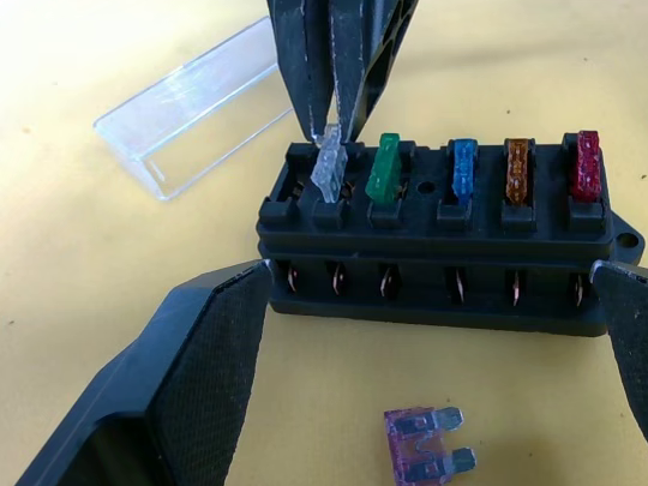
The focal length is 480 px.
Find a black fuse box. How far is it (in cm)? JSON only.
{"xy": [486, 263], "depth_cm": 11.5}
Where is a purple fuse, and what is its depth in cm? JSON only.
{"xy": [423, 463], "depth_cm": 10.5}
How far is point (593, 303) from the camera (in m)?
0.118
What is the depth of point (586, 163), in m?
0.114
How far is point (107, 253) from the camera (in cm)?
16.8
